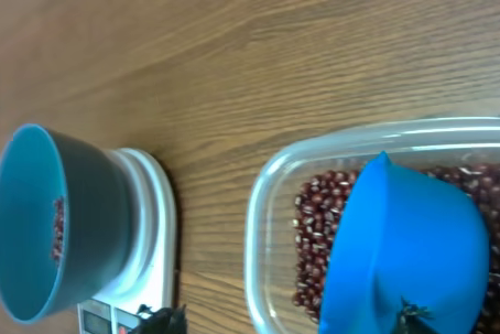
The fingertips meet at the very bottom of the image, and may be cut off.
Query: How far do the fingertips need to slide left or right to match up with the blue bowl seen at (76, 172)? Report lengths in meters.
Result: left by 0.164 m
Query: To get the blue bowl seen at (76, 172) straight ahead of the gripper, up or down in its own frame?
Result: down
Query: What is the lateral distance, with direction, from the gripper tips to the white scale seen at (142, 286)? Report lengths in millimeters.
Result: left by 141 mm
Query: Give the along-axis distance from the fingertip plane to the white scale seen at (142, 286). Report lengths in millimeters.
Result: 194 mm
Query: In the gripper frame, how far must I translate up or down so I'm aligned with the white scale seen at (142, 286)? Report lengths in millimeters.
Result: down by 142 mm
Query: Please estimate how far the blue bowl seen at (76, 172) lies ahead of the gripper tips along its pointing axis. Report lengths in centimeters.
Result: 17.8 cm
